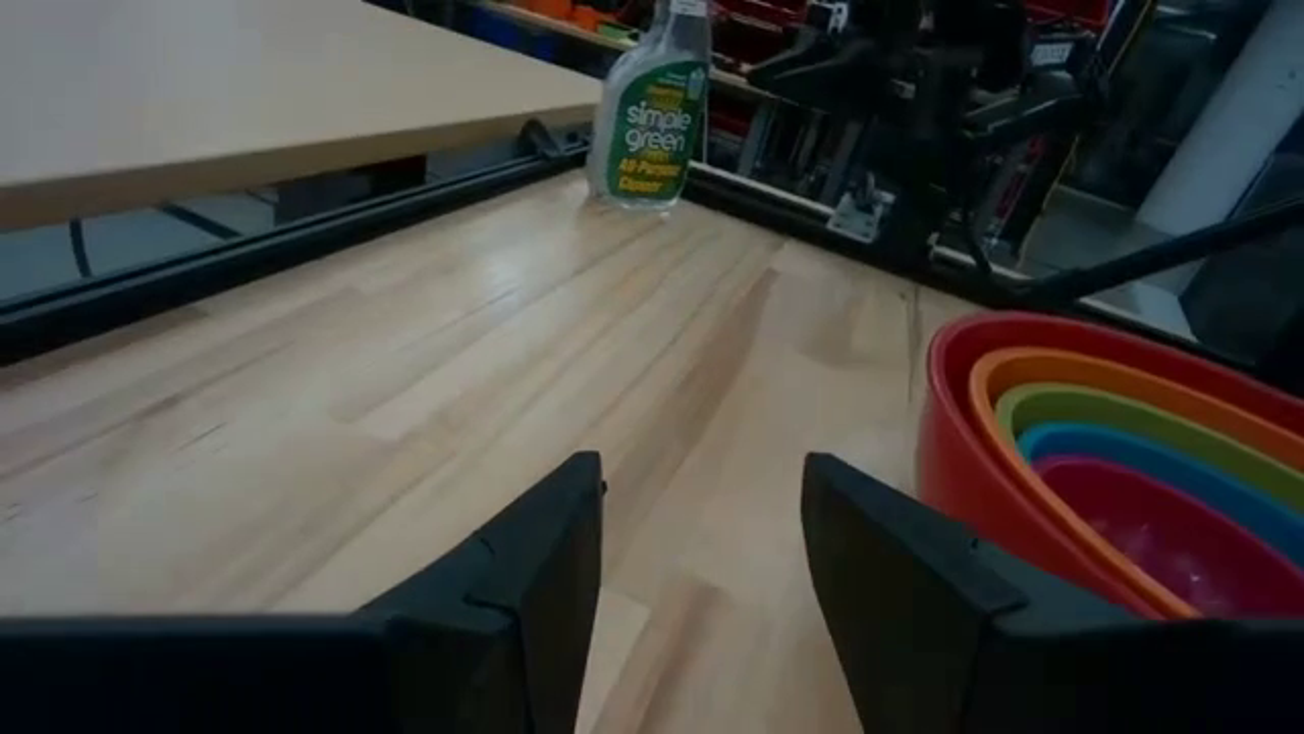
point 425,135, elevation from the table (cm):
3
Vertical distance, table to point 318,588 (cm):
0
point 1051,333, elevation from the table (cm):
10
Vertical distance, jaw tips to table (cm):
14
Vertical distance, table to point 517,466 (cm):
0
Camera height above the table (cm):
21
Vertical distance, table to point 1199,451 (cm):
8
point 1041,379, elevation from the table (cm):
9
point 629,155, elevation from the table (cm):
5
